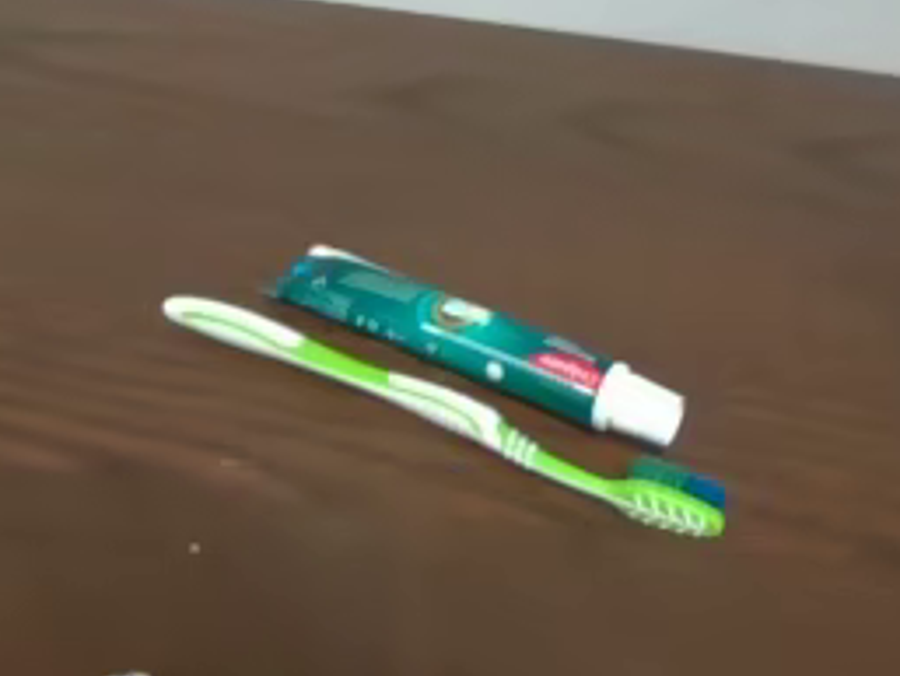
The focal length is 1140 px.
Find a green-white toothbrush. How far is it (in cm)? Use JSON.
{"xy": [667, 499], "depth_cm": 32.3}
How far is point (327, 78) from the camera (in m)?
0.539
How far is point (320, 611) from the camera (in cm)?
28.8
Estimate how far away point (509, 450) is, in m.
0.335
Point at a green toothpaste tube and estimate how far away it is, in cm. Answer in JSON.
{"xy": [527, 362], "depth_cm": 35.2}
